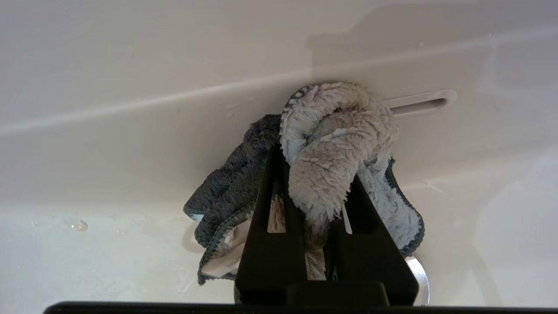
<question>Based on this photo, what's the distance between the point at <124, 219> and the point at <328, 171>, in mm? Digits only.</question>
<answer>209</answer>
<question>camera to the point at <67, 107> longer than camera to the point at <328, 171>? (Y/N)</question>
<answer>Y.</answer>
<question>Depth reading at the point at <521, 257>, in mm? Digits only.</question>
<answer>185</answer>
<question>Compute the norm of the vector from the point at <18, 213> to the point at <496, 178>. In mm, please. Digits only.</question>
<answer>351</answer>
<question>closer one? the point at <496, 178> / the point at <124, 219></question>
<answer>point at <496, 178></answer>
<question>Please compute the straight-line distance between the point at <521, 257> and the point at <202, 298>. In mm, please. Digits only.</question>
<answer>229</answer>
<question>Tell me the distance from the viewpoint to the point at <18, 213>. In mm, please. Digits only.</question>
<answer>216</answer>
